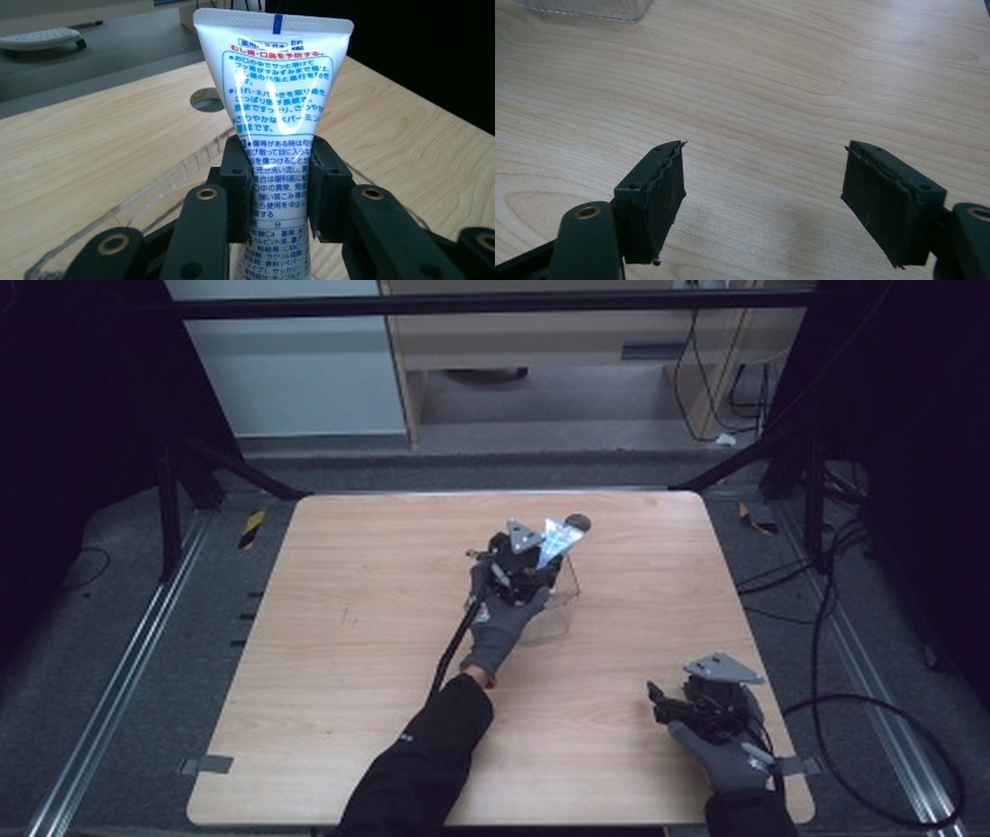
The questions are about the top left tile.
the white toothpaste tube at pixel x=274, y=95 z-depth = 0.091 metres
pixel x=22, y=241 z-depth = 0.187 metres
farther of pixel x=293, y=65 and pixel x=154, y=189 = pixel x=154, y=189
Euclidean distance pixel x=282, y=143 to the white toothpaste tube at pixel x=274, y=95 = 0.018 metres
